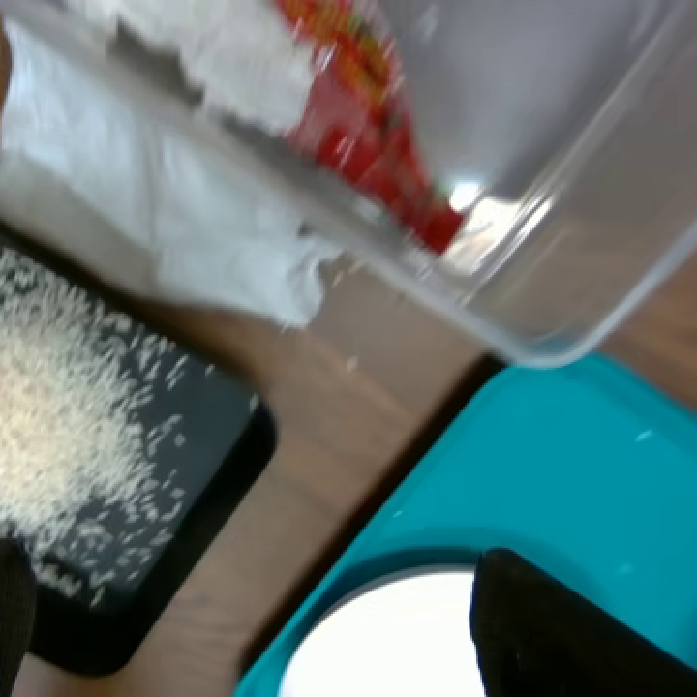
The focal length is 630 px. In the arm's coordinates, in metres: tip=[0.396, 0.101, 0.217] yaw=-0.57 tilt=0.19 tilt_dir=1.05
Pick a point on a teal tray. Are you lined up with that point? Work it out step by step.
Teal tray: at (574, 473)
Going straight down, the gripper lands at: (259, 302)
Error right in the image ~ 0.167 m
Error up in the image ~ -0.088 m
Image right, in the arm's axes = (cos(yaw), sin(yaw)) = (cos(-0.57), sin(-0.57)) = (0.842, -0.540)
Image up, in the arm's axes = (-sin(yaw), cos(yaw)) = (0.540, 0.842)
Move = error right * image right + error up * image up = 0.167 * (0.842, -0.540) + (-0.088) * (0.540, 0.842) = (0.093, -0.164) m
New position = tip + move = (0.396, 0.101) + (0.093, -0.164) = (0.489, -0.063) m
Distance to move = sqrt(0.093**2 + (-0.164)**2) = 0.189 m
Lined up (within 0.02 m)? 0.189 >= 0.02, so no
